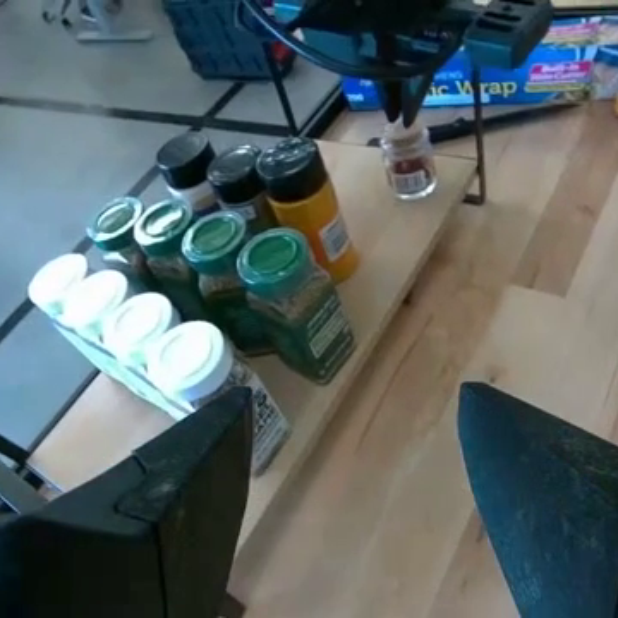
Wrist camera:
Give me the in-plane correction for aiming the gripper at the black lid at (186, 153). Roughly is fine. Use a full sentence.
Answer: Move 10 cm left and 3 cm up to align with the black lid at (186, 153).
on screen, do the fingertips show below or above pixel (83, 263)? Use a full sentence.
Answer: The fingertips appear below pixel (83, 263) in the frame.
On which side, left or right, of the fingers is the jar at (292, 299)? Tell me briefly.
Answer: Should be left.
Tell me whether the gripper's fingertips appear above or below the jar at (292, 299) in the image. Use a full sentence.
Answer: In the image, the gripper's fingertips are below the jar at (292, 299).
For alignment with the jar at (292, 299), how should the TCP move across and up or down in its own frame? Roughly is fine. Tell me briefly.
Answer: Shift 1 cm left and 5 cm down.
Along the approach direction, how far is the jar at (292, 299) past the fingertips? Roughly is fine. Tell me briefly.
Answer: Looks like 21 cm.
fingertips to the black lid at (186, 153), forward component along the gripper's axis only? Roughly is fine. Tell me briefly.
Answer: Something like 33 cm.
